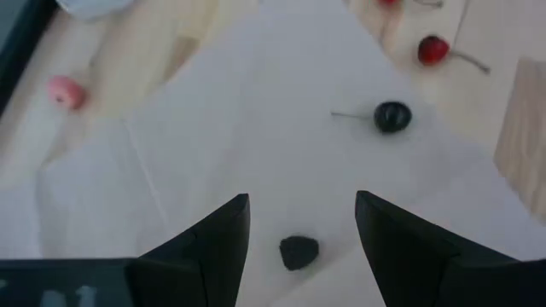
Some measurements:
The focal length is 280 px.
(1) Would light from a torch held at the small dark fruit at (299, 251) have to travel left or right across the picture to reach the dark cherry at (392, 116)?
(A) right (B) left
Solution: (A) right
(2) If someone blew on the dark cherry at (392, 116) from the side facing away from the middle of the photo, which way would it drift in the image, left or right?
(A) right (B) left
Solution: (B) left
